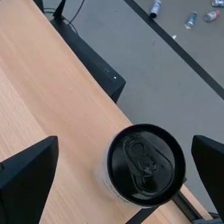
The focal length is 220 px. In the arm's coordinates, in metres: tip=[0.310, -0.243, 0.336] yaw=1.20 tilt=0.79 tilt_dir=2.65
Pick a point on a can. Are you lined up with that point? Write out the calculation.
Can: pixel (147, 164)
Spot straight below the gripper: (115, 158)
Offset right in the picture ≈ 0.022 m
Offset up in the picture ≈ -0.003 m
Picture right, in the arm's axes = (cos(yaw), sin(yaw)) = (cos(1.20), sin(1.20)) = (0.362, 0.932)
Picture up, in the arm's axes = (-sin(yaw), cos(yaw)) = (-0.932, 0.362)
Move = offset right × picture right + offset up × picture up = 0.022 × (0.362, 0.932) + (-0.003) × (-0.932, 0.362) = (0.011, 0.019) m
New position = tip + move = (0.310, -0.243) + (0.011, 0.019) = (0.321, -0.224) m
Distance to move = √(0.011² + 0.019²) = 0.022 m
Lined up (within 0.02 m)? 0.022 ≥ 0.02, so no
